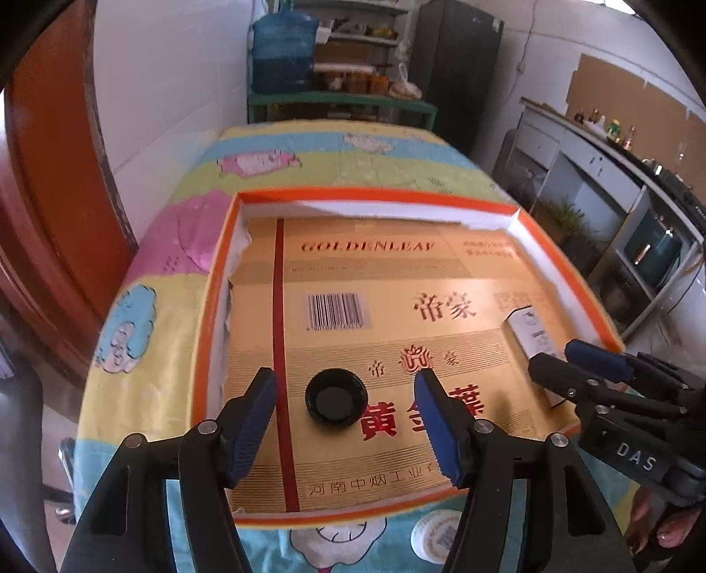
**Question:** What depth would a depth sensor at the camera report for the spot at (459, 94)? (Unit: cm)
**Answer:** Close to 158.7 centimeters.

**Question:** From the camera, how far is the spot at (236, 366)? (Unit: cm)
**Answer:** It's 13.9 centimeters away.

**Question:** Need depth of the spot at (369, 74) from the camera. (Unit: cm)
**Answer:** That's 86.7 centimeters.

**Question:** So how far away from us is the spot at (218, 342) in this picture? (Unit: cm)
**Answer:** Around 13.8 centimeters.

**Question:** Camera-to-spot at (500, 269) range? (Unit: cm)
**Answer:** That's 22.3 centimeters.

